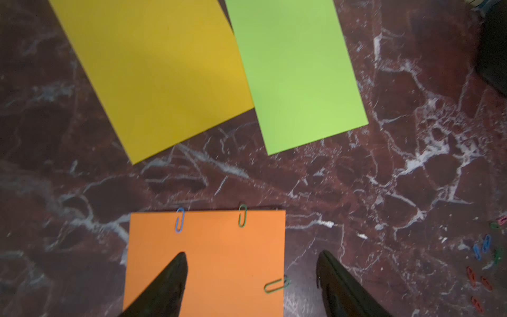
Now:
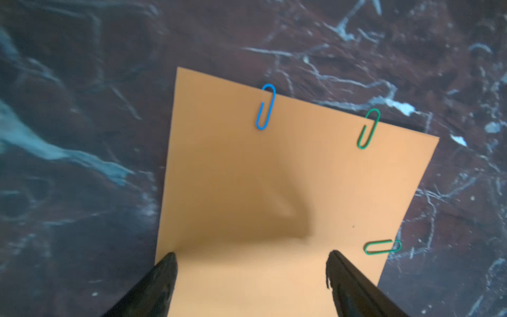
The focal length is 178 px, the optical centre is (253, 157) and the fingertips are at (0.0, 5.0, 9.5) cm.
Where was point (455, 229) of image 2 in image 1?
[378, 290]
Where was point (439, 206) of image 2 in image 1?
[362, 276]
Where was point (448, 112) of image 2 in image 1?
[352, 223]
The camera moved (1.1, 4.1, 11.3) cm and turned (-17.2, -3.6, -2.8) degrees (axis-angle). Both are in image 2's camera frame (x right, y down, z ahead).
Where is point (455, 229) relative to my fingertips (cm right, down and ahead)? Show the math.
In image 1: (378, 290)
Lens distortion: small
Corrected for the turn = (378, 290) rotated by (17.2, 3.6, 2.8) degrees = (369, 229)
Disparity in x = 369 - 455 = -86 px
Pixels from centre = 369 - 253 = 116 px
Depth = (focal length × move right - pixels from centre × move ahead) / disparity = (178 × 1.1 - 116 × 11.3) / (-86) = (195.8 - 1310.8) / (-86) = -1115 / (-86) = 13.0 cm
Right of the camera ≈ 14.9 cm
Down from the camera ≈ 4.9 cm
Offset = (right, down, depth) - fingertips = (14.9, 4.9, 13.0) - (0.0, 5.0, 9.5) = (14.9, -0.1, 3.5) cm
If I closed now, would that point be between the fingertips? no
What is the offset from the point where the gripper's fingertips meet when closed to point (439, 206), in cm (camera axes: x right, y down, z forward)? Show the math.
In image 1: (362, 276)
Lens distortion: small
Corrected for the turn = (362, 276) rotated by (17.2, 3.6, 2.8) degrees = (357, 217)
Disparity in x = 357 - 439 = -82 px
Pixels from centre = 357 - 253 = 104 px
Depth = (focal length × move right - pixels from centre × move ahead) / disparity = (178 × 1.1 - 104 × 11.3) / (-82) = (195.8 - 1175.2) / (-82) = -979.4 / (-82) = 11.9 cm
Right of the camera ≈ 12.5 cm
Down from the camera ≈ 3.1 cm
Offset = (right, down, depth) - fingertips = (12.5, 3.1, 11.9) - (0.0, 5.0, 9.5) = (12.5, -1.9, 2.4) cm
If I closed now, would that point be between the fingertips? no
